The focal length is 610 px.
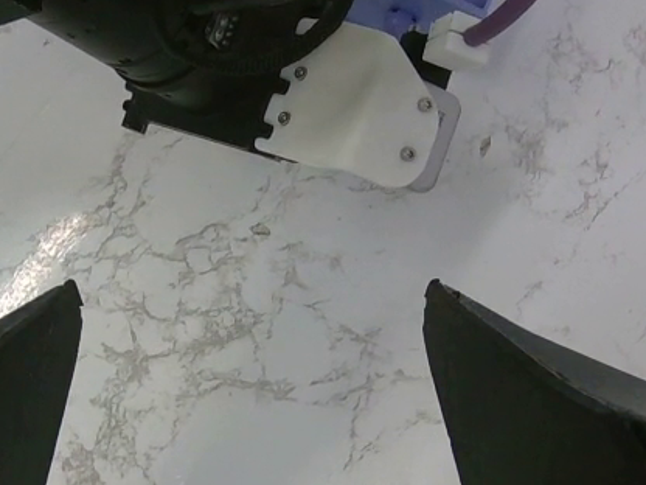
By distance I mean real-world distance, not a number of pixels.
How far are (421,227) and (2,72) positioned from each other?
288 millimetres

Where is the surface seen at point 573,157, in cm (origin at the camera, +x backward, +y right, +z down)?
(-39.6, 15.6, -5.4)

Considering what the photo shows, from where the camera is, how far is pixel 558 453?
0.294 ft

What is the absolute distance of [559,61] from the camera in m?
0.40

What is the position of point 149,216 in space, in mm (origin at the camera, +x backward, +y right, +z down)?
(-372, -109, -16)

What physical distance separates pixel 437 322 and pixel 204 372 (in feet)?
0.83

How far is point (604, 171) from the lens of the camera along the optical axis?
1.303 feet

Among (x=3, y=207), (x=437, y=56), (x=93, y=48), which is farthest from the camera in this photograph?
(x=3, y=207)

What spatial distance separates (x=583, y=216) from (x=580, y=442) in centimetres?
33.8

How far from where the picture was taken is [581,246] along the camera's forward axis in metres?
0.39

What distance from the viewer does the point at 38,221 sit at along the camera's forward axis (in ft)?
1.20

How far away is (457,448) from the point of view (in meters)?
0.13

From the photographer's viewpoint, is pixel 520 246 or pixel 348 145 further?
pixel 520 246

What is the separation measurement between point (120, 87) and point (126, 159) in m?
0.05

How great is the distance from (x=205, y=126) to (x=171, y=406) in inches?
7.27

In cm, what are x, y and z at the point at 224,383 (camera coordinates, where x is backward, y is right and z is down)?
(-36.8, -6.0, 8.5)

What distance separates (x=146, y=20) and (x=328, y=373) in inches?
9.59

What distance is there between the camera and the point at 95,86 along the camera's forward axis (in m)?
0.38

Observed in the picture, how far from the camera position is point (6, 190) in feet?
1.20

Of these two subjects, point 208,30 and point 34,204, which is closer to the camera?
point 208,30

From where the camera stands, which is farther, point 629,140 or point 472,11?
point 629,140

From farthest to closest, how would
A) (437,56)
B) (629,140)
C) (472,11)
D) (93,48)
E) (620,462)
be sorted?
(629,140) > (472,11) > (437,56) > (93,48) > (620,462)

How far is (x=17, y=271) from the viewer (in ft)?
1.19
